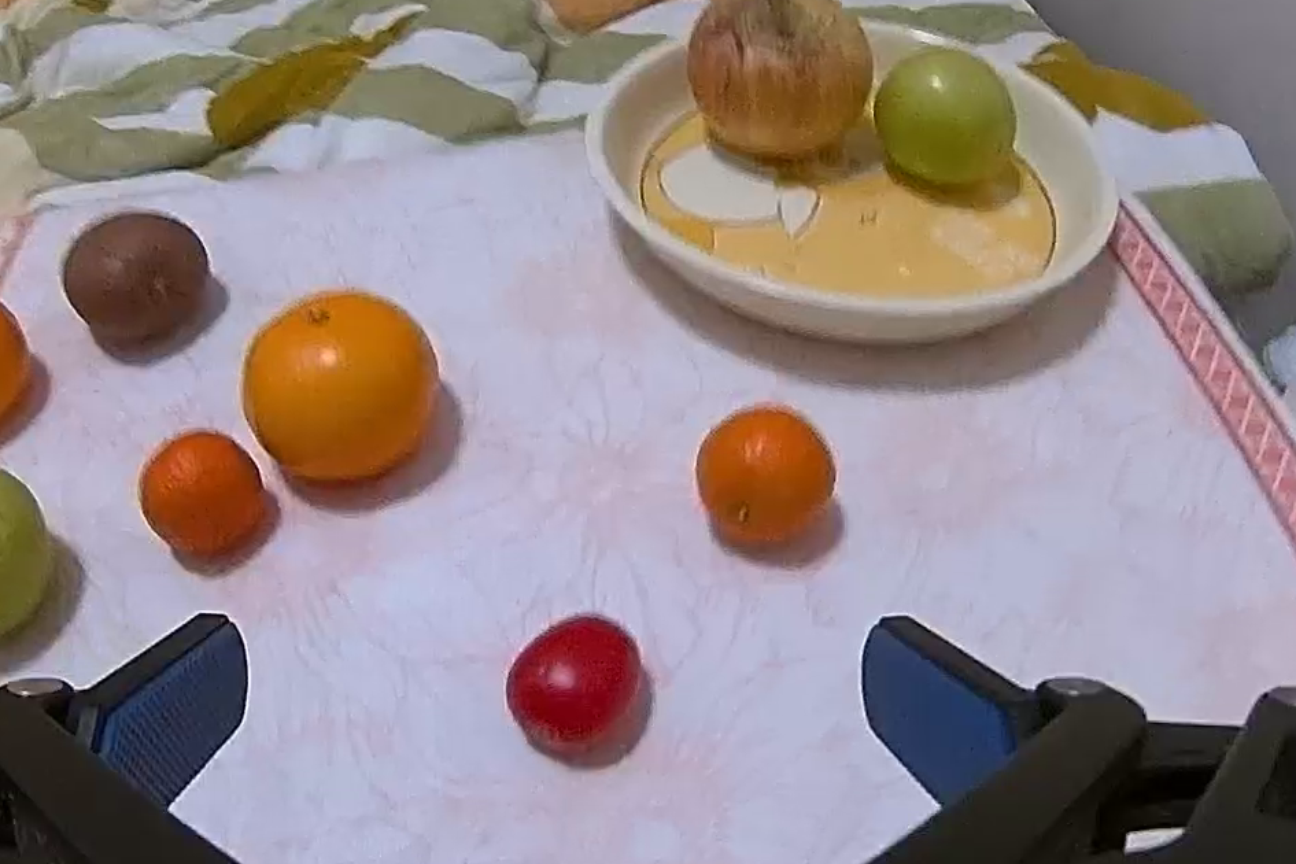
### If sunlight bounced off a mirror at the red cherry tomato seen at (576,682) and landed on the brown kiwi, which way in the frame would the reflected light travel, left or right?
left

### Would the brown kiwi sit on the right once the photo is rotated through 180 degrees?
yes

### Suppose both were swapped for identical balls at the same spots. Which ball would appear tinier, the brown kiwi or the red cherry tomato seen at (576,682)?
the brown kiwi

